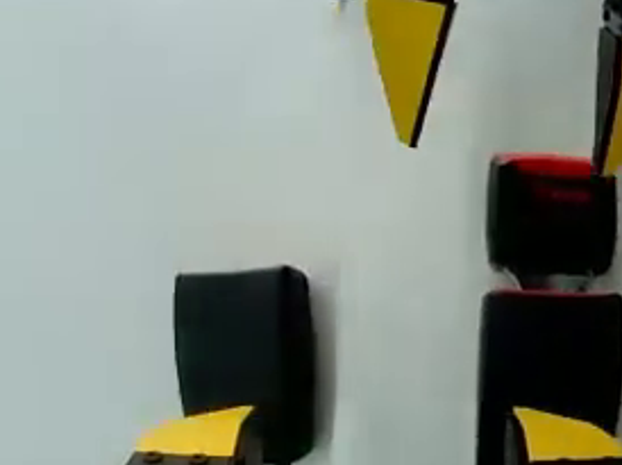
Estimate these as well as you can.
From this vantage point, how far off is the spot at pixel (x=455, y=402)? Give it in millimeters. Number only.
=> 166
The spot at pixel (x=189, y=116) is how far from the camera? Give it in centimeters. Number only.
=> 24.0
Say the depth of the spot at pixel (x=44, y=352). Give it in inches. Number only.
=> 8.8
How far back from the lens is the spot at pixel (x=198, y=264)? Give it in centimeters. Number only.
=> 21.2
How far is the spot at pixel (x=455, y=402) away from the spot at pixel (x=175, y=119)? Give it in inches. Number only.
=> 7.5
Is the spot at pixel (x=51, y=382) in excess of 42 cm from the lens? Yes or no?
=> no
